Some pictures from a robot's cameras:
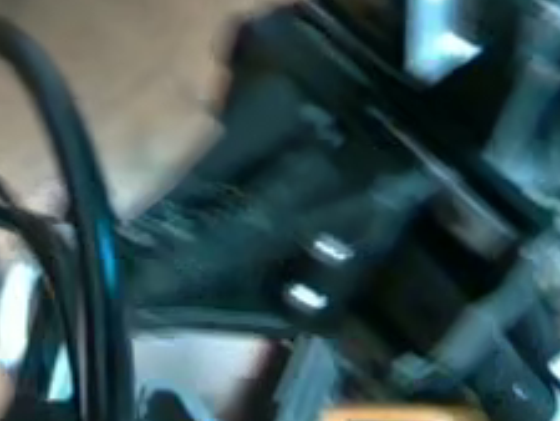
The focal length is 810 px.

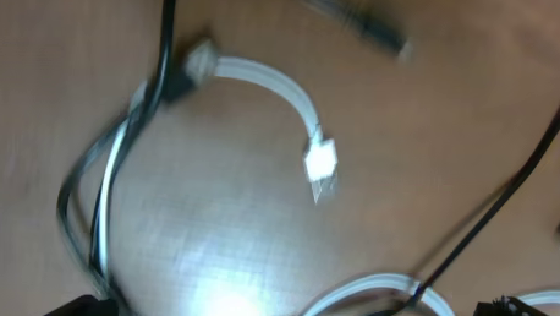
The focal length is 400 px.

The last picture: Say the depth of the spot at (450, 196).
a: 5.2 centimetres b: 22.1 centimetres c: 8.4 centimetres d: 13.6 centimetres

b: 22.1 centimetres

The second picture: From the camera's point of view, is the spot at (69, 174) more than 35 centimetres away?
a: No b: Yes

a: No

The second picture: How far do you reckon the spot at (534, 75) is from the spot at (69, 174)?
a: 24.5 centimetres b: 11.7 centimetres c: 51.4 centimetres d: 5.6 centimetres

a: 24.5 centimetres

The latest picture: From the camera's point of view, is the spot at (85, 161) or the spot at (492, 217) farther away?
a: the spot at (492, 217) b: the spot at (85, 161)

a: the spot at (492, 217)

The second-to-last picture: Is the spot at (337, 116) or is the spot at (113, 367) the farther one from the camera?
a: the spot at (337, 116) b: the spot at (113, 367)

a: the spot at (337, 116)

